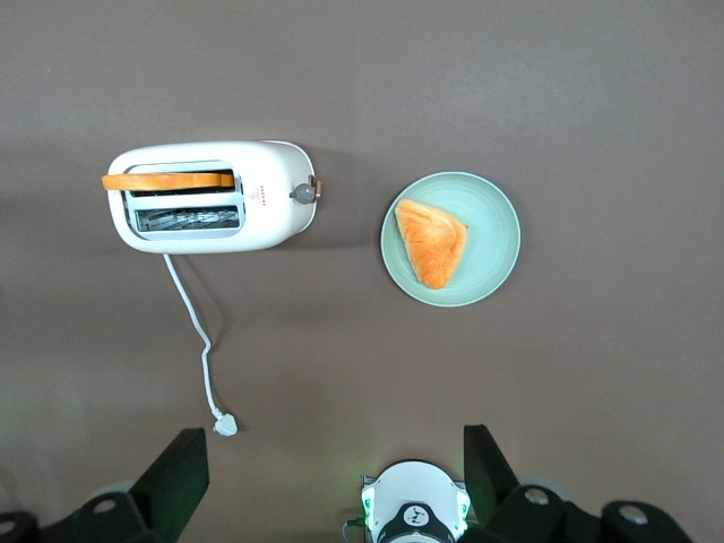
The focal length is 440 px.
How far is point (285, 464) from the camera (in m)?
0.781
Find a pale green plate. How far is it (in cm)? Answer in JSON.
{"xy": [468, 197], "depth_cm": 62.8}
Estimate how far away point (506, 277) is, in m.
0.641
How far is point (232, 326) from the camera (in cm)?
72.3
